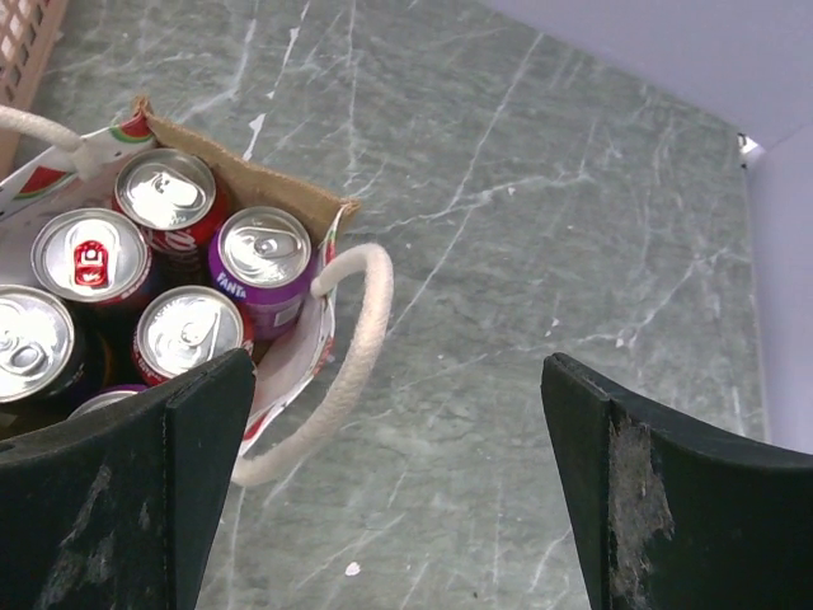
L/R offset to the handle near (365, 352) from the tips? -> left: 13 mm
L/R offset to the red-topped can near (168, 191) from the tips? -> left: 143 mm
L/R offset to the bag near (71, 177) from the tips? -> left: 191 mm
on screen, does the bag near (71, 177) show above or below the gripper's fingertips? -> above
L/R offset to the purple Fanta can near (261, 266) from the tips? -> left: 90 mm
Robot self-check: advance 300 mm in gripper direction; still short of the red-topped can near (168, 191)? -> no
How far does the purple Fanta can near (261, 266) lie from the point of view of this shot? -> 298 mm
